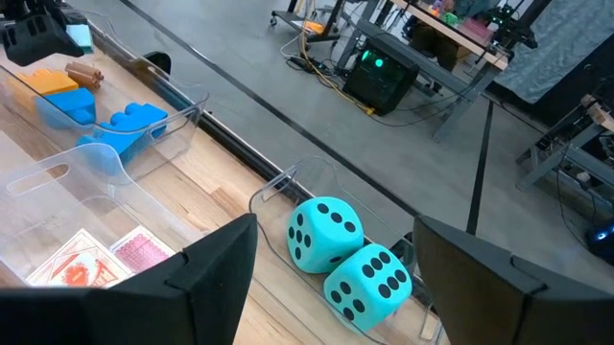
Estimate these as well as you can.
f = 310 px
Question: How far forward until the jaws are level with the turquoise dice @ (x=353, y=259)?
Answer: 8.9 in

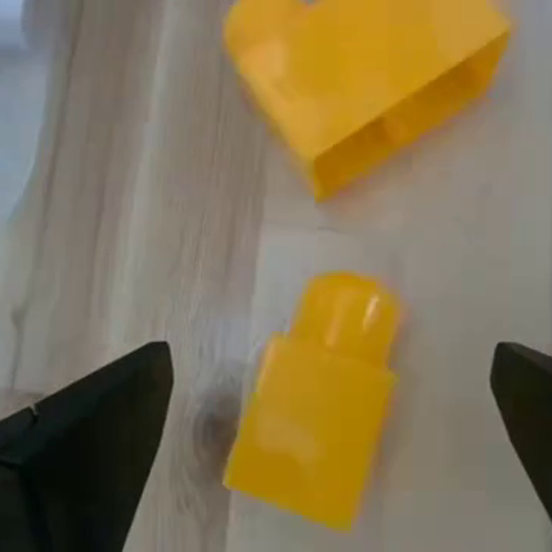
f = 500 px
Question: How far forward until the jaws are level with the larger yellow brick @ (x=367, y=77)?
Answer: 1.6 in

